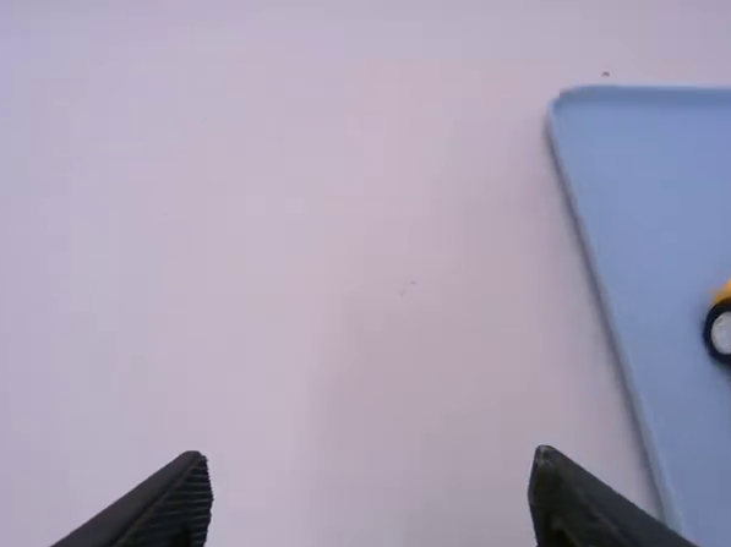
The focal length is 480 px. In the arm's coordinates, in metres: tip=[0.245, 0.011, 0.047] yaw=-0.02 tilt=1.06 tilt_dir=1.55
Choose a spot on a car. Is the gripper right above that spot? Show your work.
Car: at (729, 324)
Where the gripper would land: (368, 541)
Error right in the image: about 0.153 m
Error up in the image: about 0.080 m
Image right, in the arm's axes = (cos(yaw), sin(yaw)) = (cos(-0.02), sin(-0.02)) = (1.000, -0.020)
Image up, in the arm's axes = (-sin(yaw), cos(yaw)) = (0.020, 1.000)
Move = error right * image right + error up * image up = 0.153 * (1.000, -0.020) + 0.080 * (0.020, 1.000) = (0.155, 0.077) m
Target = tip + move = (0.245, 0.011) + (0.155, 0.077) = (0.400, 0.088) m
Distance to move = sqrt(0.155^2 + 0.077^2) = 0.173 m
Lined up (within 0.02 m)? 0.173 >= 0.02, so no
